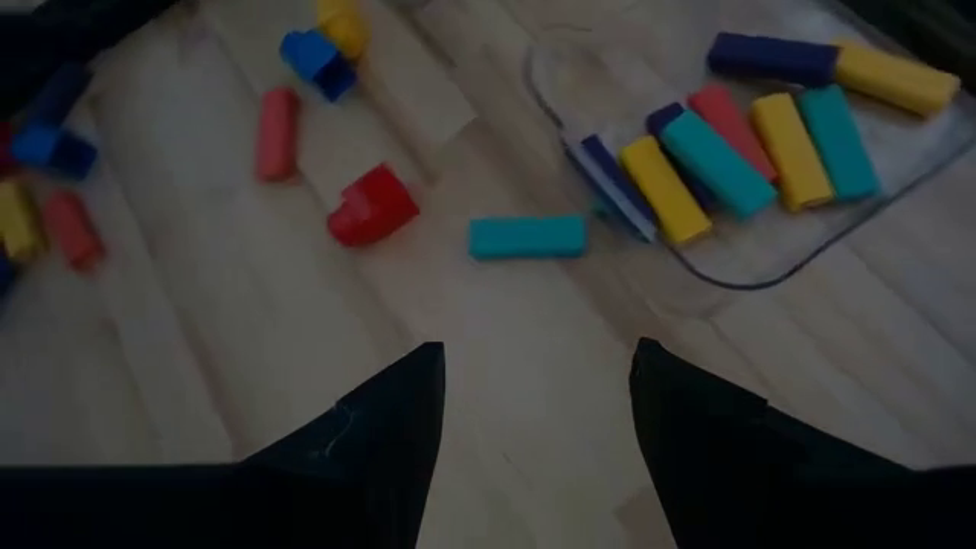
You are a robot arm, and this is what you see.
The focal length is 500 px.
(1) Which is nearer to bumping into the bottom border of the picture: the cyan block at (504, 237) or the red block at (279, 104)?
Solution: the cyan block
(2) Scanning the picture right to left like Arabic text, which would you reach first, the cyan block at (504, 237) or the blue block at (790, 61)?
Solution: the blue block
(3) Zoomed in at the top of this image and scrolling down, which of the cyan block at (504, 237) or the blue block at (790, 61) comes into view first?
Solution: the blue block
(4) If this image were projected onto a see-through screen, is the blue block at (790, 61) on the right or left for viewers on the projector's side?
Solution: right
(5) If air were blown at the red block at (279, 104) from the photo's middle outward, which way would the red block at (279, 104) be pushed, left or right?
Solution: left
